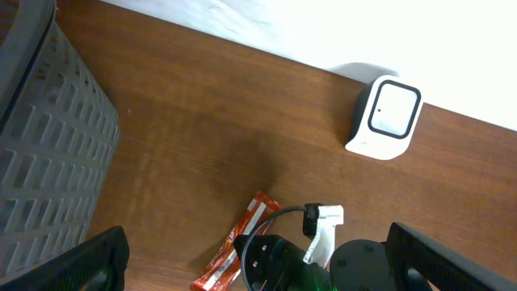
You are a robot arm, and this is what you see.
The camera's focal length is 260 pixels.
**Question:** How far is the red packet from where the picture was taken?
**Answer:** 41.0 centimetres.

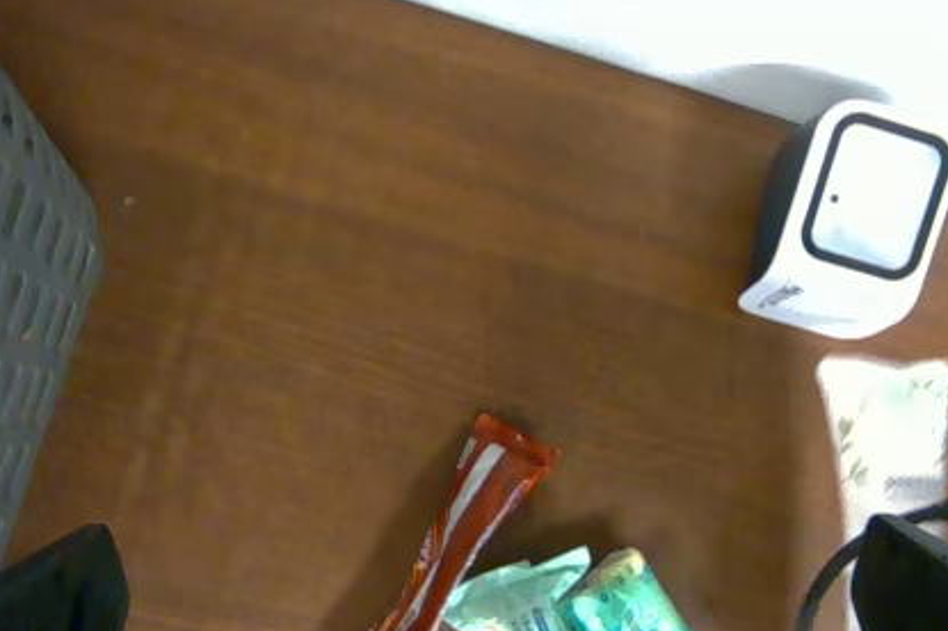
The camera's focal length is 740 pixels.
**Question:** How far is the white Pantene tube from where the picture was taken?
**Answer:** 45.2 centimetres.

